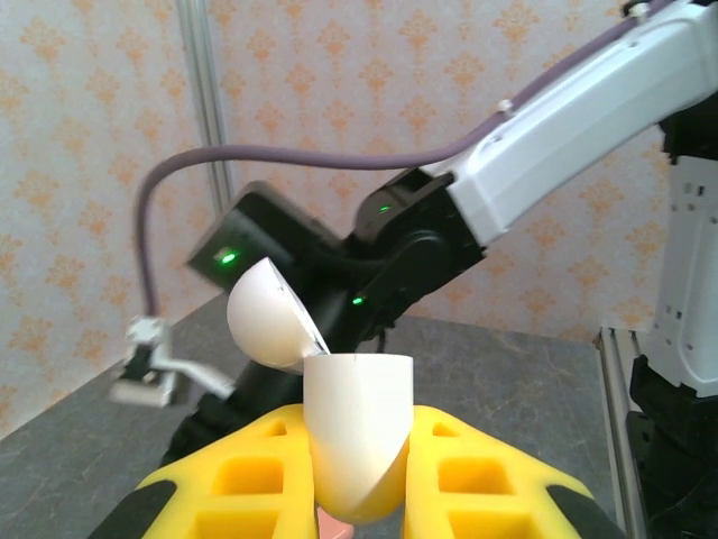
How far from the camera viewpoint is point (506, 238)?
732 millimetres

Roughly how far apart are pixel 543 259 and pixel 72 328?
0.747 m

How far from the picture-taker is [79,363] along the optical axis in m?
0.679

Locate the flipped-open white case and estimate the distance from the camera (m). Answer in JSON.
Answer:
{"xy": [357, 432], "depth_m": 0.073}

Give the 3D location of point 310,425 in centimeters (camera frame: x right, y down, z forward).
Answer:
(-0.8, 2.7, 7.8)

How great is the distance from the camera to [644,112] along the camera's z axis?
25.9 cm

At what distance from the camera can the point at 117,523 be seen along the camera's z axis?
0.053 metres

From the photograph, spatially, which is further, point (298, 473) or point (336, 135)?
point (336, 135)

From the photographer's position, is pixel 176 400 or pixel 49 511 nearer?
pixel 176 400

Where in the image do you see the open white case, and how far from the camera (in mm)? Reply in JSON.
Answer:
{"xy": [357, 392], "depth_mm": 74}

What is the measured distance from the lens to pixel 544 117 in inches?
9.98

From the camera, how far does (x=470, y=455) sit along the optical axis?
2.72 inches

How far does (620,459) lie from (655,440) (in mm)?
63

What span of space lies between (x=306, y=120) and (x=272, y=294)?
2.521 feet

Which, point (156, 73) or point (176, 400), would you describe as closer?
point (176, 400)

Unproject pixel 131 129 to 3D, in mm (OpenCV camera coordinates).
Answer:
(-363, -230, 718)

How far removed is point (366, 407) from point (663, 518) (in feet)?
1.565

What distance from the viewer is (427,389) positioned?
1.992 feet

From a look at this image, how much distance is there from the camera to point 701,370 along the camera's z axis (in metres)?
0.353
